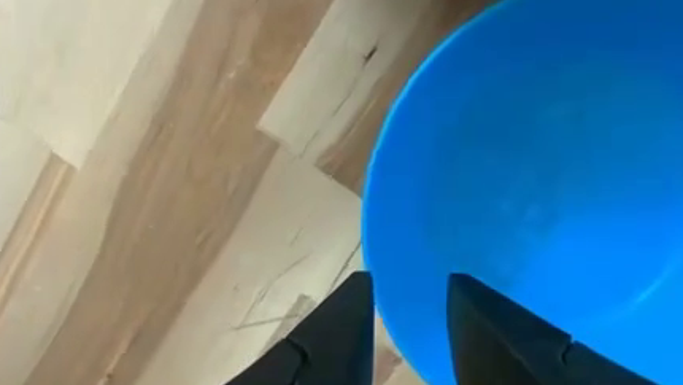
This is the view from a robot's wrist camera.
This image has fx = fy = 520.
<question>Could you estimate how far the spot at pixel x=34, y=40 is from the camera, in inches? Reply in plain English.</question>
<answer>The spot at pixel x=34, y=40 is at a depth of 7.1 in.</answer>
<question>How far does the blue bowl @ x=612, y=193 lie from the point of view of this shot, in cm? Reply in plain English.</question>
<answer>The distance from the camera to the blue bowl @ x=612, y=193 is 16.1 cm.</answer>
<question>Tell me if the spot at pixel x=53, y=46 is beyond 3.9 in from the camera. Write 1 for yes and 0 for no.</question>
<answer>1</answer>
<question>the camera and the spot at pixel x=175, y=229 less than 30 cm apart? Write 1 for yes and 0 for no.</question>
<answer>1</answer>
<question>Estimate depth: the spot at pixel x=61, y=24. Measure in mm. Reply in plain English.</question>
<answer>The distance from the camera to the spot at pixel x=61, y=24 is 179 mm.</answer>
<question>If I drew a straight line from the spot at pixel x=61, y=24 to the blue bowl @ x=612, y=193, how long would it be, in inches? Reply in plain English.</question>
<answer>The spot at pixel x=61, y=24 and the blue bowl @ x=612, y=193 are 7.5 in apart.</answer>
